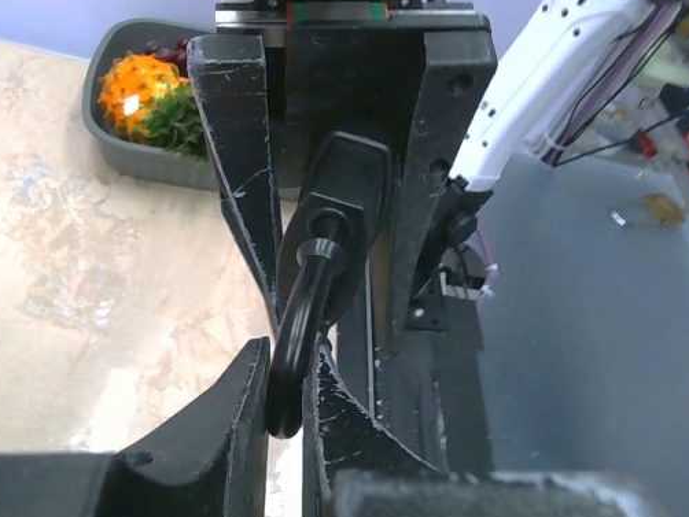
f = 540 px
Between point column 579, row 199 and point column 18, row 420, the one more in the foreground is point column 18, row 420.
In the depth comparison of point column 542, row 132 and point column 555, row 432, the closer one is point column 555, row 432.
Seen from the camera, point column 405, row 195 lies at a depth of 183mm.
The distance between the lens and point column 585, row 239 is 755mm.
From the lens, point column 557, row 133 is about 829mm away.
A string stretched from point column 585, row 239 to point column 555, row 432 would measure 316mm.
The real-world distance between point column 18, row 420 and point column 542, row 132 is approximately 774mm.
